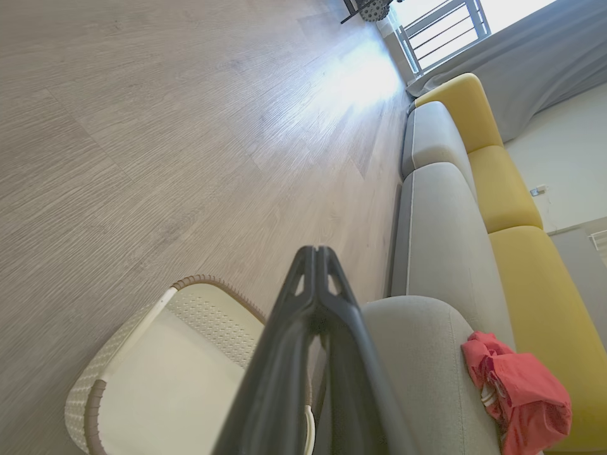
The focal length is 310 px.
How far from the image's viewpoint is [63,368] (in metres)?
0.399

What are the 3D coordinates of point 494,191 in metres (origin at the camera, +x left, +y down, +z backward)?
(-1.377, -0.258, -2.124)

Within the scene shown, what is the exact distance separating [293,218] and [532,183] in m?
2.536

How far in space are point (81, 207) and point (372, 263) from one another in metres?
0.965

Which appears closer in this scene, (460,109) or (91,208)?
(91,208)

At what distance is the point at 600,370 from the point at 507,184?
140.0cm

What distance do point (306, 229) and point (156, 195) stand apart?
17.72 inches

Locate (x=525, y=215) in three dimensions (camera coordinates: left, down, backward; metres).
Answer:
(-1.402, -0.073, -1.843)

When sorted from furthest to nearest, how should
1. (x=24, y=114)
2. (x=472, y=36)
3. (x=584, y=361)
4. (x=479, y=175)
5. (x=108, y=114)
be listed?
(x=472, y=36)
(x=479, y=175)
(x=584, y=361)
(x=108, y=114)
(x=24, y=114)

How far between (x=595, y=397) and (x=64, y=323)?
154.6 centimetres

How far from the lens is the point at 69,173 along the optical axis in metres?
0.478

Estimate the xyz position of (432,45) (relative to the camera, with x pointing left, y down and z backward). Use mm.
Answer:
(-1463, -2070, -3322)

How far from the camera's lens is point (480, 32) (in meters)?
3.072

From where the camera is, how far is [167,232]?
1.885ft

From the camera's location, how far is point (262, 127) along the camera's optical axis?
91.6 cm

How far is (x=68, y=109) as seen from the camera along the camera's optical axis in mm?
504

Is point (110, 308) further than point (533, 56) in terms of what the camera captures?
No

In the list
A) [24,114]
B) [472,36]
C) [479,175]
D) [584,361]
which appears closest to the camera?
[24,114]

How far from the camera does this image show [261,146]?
0.881 meters

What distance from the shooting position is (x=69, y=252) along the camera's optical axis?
446 millimetres

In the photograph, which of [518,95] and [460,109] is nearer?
[460,109]

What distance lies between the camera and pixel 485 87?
10.227ft

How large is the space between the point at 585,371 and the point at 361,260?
3.112ft
